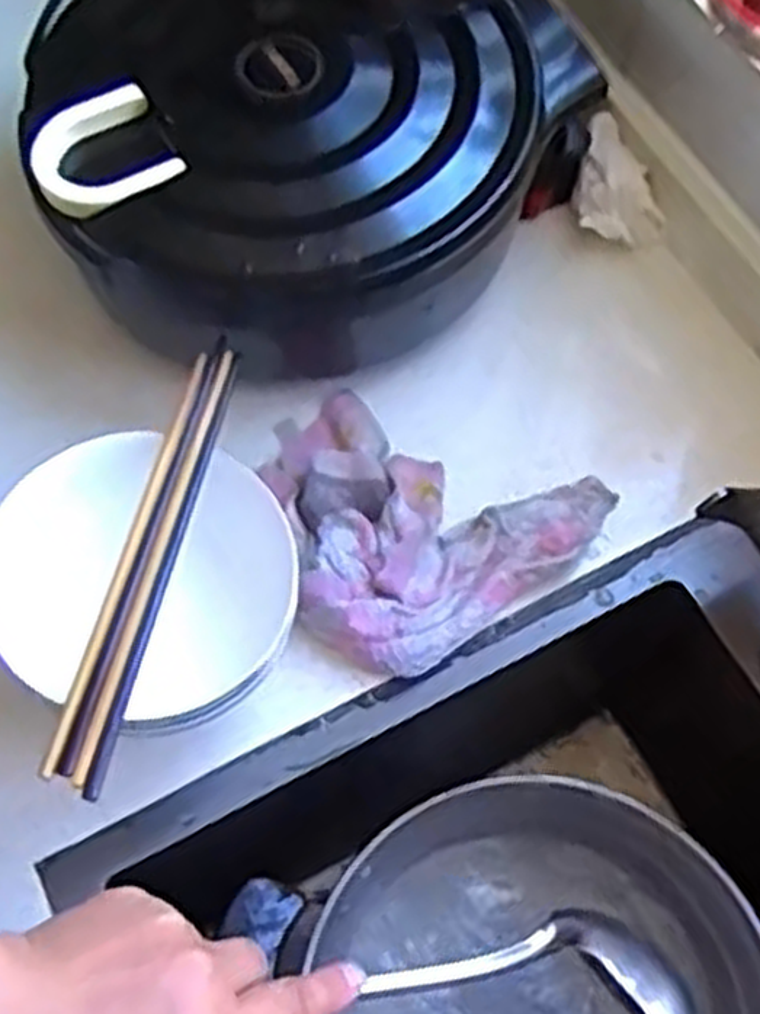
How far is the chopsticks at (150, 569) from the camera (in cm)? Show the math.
Edge pixels: (221, 337), (71, 787)
Actual size ~ 22.1 cm
Apparent size = sqrt((221 - 71)**2 + (787 - 337)**2) = 474 px
Focal length ~ 1120 px
Distance = focal length * actual size / apparent size = 1120 * 22.1 / 474 = 52.2 cm
